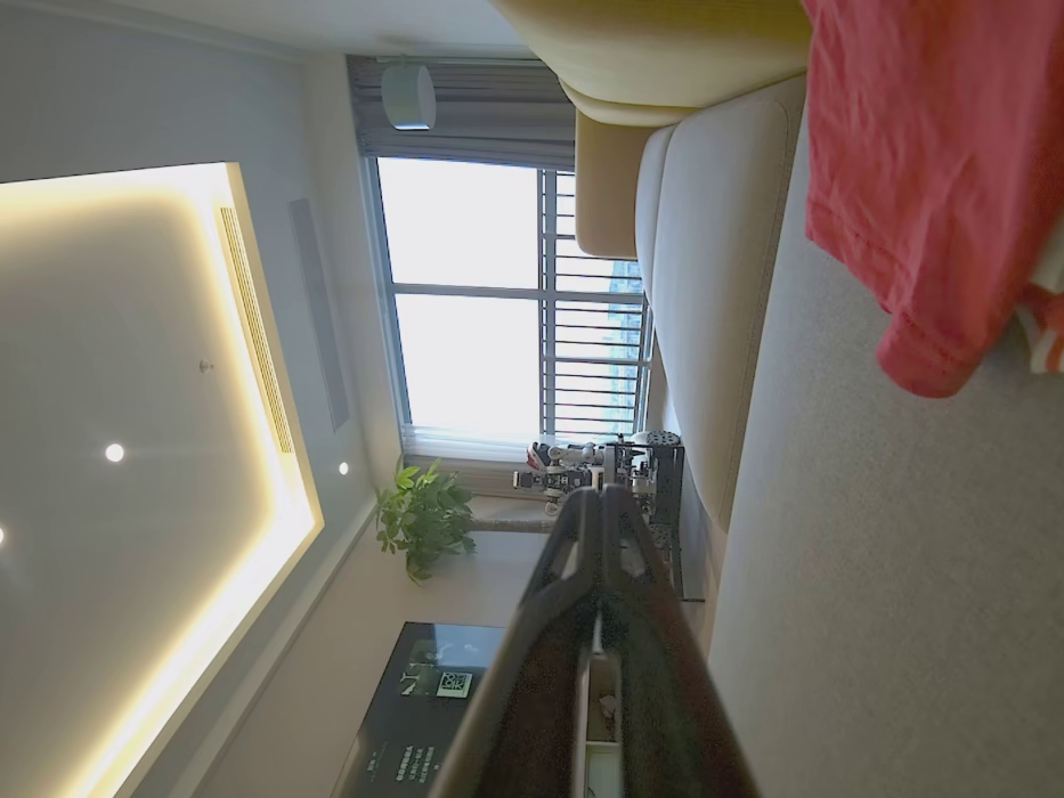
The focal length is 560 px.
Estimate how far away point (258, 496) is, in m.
3.34
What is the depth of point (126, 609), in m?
2.43
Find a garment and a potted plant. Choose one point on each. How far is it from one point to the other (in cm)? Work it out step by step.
Garment: pixel (945, 171), depth ≈ 14.6 cm
Potted plant: pixel (423, 518), depth ≈ 380.2 cm
Offset across the image ≈ 133.7 cm
Depth offset = 380.2 − 14.6 = 365.6 cm
Distance = √(offset across the image² + depth offset²) = √(133.7² + 365.6²) = 389.3 cm
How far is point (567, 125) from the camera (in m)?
3.41
